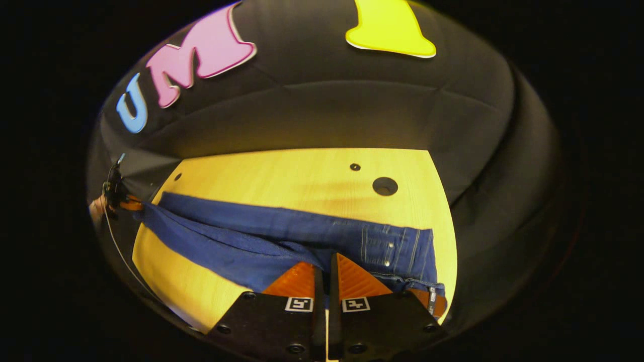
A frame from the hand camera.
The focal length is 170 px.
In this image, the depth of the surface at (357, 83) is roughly 206 millimeters.
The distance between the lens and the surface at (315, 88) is 223 millimeters.
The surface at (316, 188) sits 313 millimeters from the camera.
